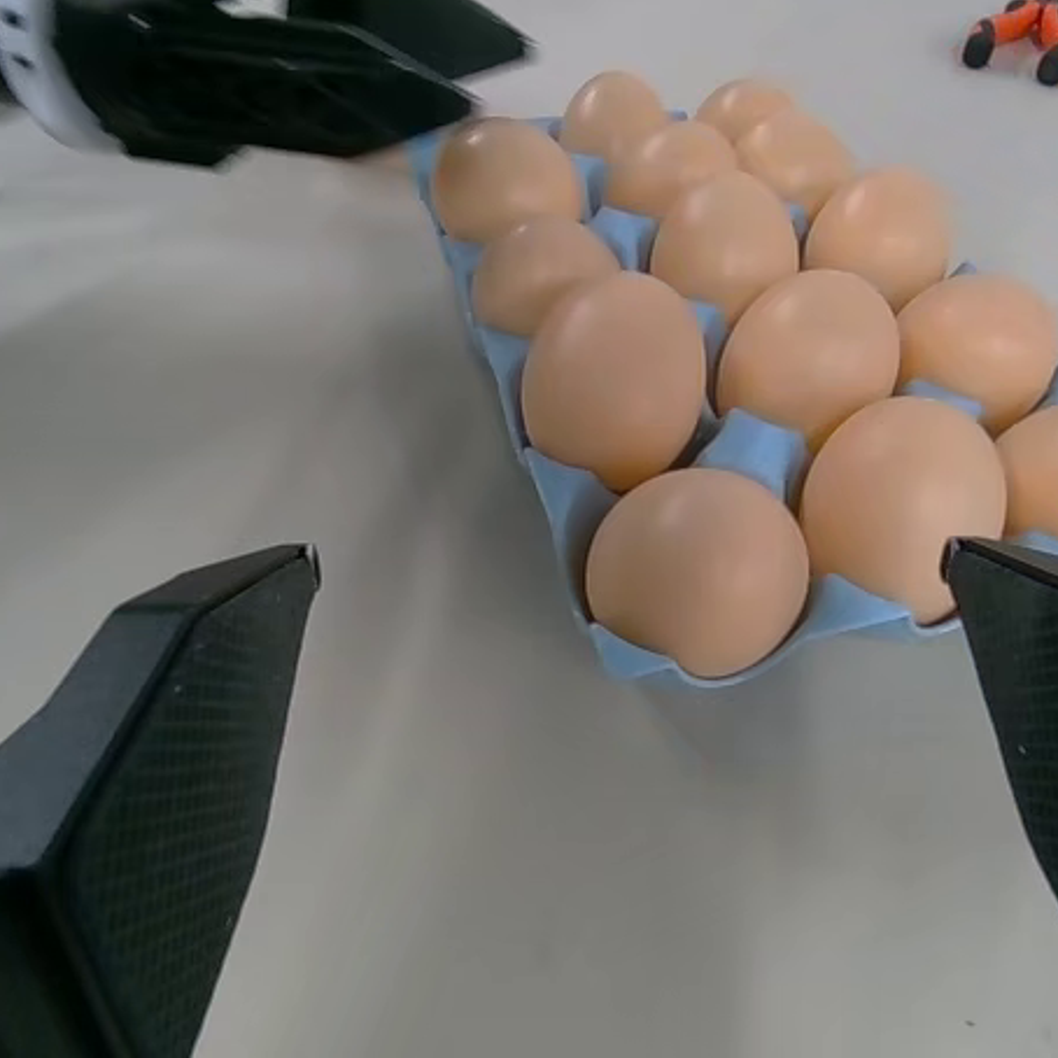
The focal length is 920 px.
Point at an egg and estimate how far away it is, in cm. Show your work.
Pixel: (700, 569)
Edges: (606, 515), (797, 617)
Span in the image = sqrt((797 - 606)^2 + (617 - 515)^2) = 217 px
Real span: about 4.0 cm
Depth = focal length * real span / span in the image = 920 * 4.0 / 217 = 17.0 cm
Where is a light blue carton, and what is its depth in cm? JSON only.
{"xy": [739, 441], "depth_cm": 19.9}
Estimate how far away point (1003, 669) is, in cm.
9.1
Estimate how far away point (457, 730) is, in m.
0.182
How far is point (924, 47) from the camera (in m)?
0.488
